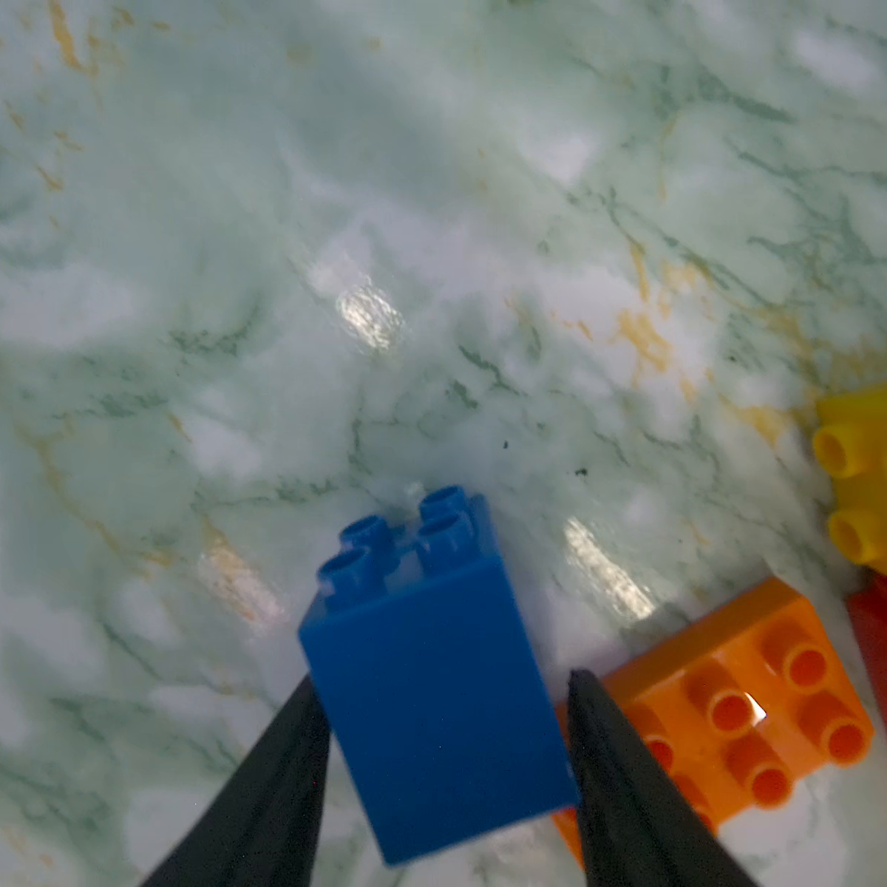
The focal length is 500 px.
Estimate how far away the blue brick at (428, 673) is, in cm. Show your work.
Real size: about 3.1 cm
Opposite edges: (324, 707), (528, 641)
Size in the image = sqrt((528 - 324)^2 + (707 - 641)^2) = 214 px
Distance = focal length * real size / size in the image = 500 * 3.1 / 214 = 7.2 cm
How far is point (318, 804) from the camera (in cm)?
8.9
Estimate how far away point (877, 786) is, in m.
0.11
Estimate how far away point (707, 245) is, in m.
0.10
